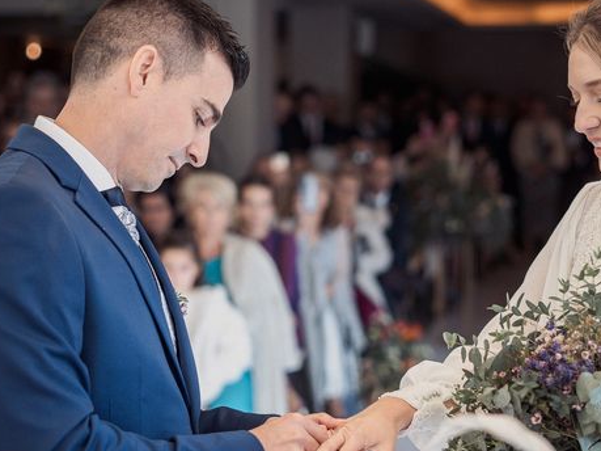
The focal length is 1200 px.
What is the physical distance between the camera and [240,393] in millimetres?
4942

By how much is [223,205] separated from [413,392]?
133 inches

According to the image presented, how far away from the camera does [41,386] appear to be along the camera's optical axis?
1.48 metres

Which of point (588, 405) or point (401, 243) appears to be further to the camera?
point (401, 243)

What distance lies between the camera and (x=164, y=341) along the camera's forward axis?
1.69 meters

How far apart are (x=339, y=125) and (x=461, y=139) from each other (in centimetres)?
269

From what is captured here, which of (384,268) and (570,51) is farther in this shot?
(384,268)

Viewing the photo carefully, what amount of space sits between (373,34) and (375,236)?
32.3ft

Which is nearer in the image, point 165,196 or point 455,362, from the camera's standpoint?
point 455,362

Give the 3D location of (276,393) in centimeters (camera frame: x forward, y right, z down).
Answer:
(543, -11, 76)

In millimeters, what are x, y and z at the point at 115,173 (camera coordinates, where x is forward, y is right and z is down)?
(1778, -272, -76)

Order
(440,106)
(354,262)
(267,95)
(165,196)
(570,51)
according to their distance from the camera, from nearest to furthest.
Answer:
1. (570,51)
2. (165,196)
3. (354,262)
4. (267,95)
5. (440,106)

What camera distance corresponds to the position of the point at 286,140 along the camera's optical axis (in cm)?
1060

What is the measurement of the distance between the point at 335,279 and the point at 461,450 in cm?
492

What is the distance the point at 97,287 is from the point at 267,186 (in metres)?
4.48

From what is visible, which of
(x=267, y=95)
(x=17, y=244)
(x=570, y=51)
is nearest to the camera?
(x=17, y=244)

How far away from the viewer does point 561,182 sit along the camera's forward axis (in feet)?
46.5

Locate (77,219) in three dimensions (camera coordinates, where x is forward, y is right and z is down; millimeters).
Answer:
(1625, -300, -8)

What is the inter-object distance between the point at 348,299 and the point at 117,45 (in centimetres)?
511

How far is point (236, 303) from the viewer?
17.2 feet

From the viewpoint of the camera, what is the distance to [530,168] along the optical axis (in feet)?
44.7

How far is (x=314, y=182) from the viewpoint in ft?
21.8

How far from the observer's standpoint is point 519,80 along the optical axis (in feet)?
62.3
